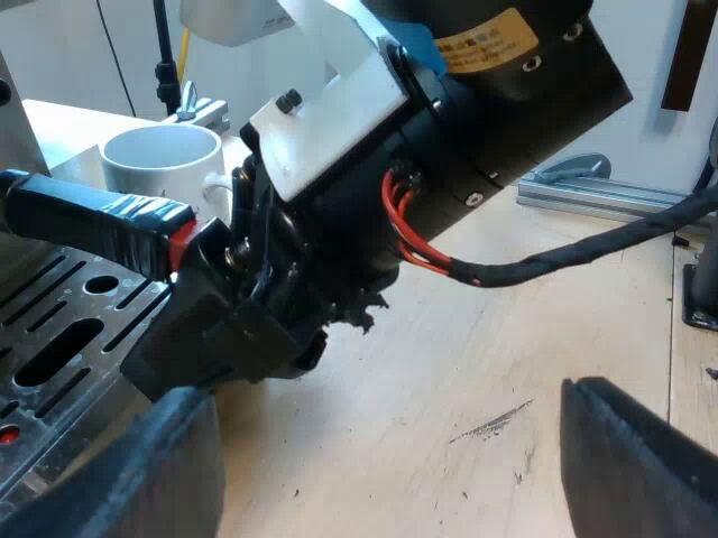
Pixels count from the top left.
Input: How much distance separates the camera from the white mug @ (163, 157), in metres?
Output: 0.503 m.
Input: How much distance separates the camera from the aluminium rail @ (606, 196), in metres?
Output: 0.586 m.
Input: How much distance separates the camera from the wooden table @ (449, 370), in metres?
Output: 0.427 m.
